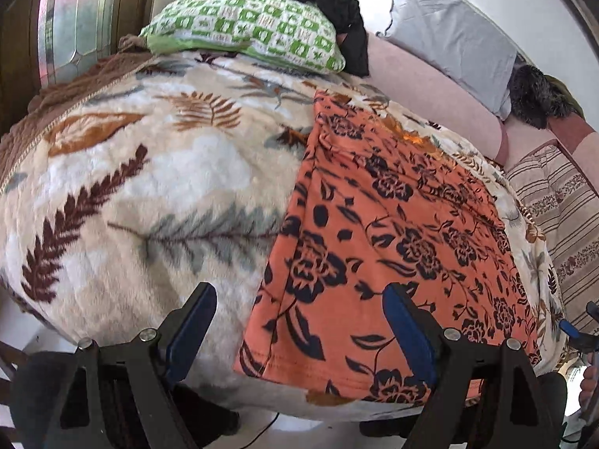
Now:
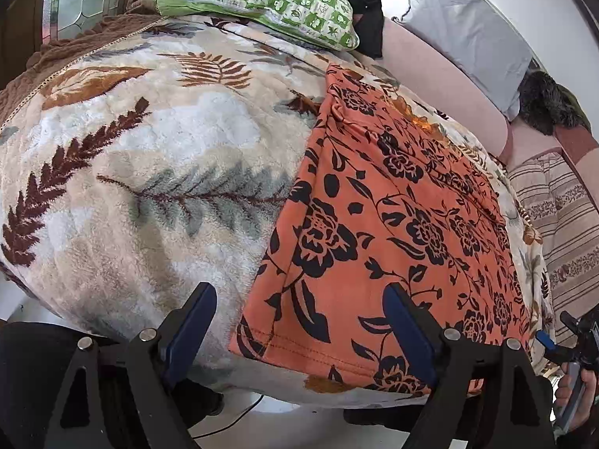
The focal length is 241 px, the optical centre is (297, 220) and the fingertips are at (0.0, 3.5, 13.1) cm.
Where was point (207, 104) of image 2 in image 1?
[201, 149]
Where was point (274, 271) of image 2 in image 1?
[269, 300]
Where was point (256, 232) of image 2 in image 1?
[251, 266]
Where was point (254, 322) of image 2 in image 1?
[254, 345]
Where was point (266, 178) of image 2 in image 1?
[259, 216]
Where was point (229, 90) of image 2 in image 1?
[221, 132]
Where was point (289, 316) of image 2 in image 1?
[285, 338]
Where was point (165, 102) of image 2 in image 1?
[162, 148]
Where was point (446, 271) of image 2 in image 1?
[440, 284]
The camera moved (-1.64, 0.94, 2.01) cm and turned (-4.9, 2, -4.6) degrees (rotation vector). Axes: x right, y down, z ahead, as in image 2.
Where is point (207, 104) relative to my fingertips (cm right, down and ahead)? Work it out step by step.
In image 1: (201, 149)
Lens distortion: too large to triangulate
Estimated depth ≈ 21.1 cm
Right of the camera ≈ -9.2 cm
Down from the camera ≈ -11.7 cm
From the fingertips = (right, down, depth) - fingertips = (-9.2, -11.7, 21.1) - (0.0, 3.5, 13.1) = (-9.2, -15.2, 8.0) cm
Between the fingers? no
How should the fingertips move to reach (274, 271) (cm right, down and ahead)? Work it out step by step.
In image 1: (269, 300)
Lens distortion: too large to triangulate
Estimated depth ≈ 15.9 cm
Right of the camera = (x - centre x) × depth / focal length = (274 - 297) × 15.9 / 241 = -1.5 cm
Down from the camera = (y - centre y) × depth / focal length = (271 - 220) × 15.9 / 241 = 3.4 cm
From the fingertips = (right, down, depth) - fingertips = (-1.5, 3.4, 15.9) - (0.0, 3.5, 13.1) = (-1.5, -0.1, 2.8) cm
Between the fingers? no
